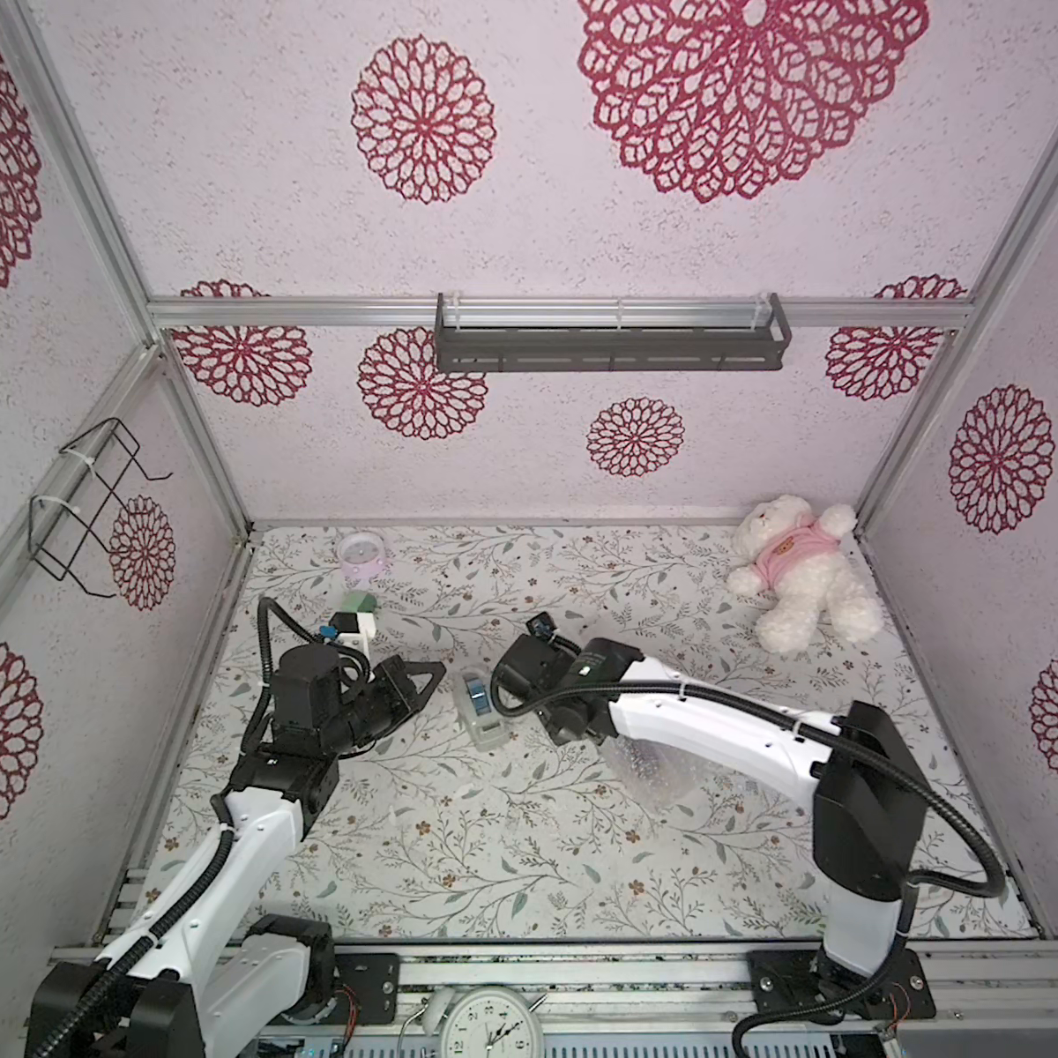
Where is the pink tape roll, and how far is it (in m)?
(365, 560), 1.151 m
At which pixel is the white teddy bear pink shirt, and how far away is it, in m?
(793, 556), 1.070 m
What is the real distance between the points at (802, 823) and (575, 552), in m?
0.570
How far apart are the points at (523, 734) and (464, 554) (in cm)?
37.9
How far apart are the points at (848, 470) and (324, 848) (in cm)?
107.5
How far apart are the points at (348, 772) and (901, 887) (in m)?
0.691
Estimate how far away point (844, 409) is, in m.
1.104
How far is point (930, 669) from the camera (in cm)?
109.0
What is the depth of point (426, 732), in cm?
97.2
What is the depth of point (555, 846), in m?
0.863
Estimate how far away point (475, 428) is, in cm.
112.9
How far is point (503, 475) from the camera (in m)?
1.203
